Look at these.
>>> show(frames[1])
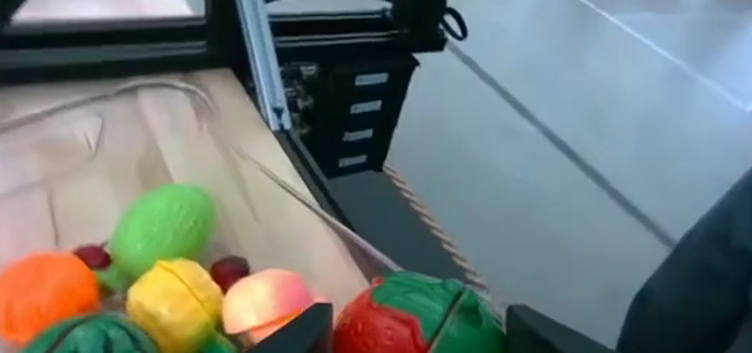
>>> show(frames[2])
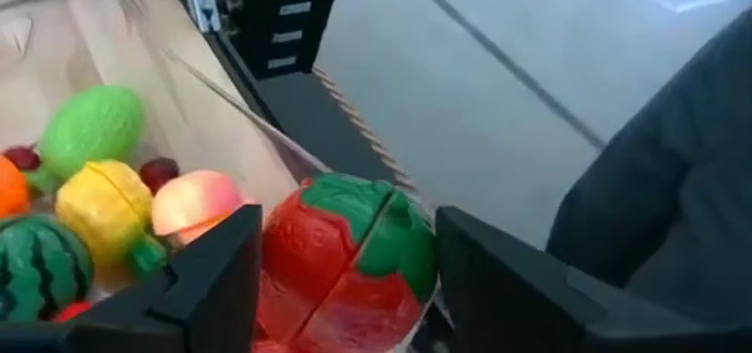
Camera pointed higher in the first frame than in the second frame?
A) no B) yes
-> B
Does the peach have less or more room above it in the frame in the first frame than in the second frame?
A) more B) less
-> A
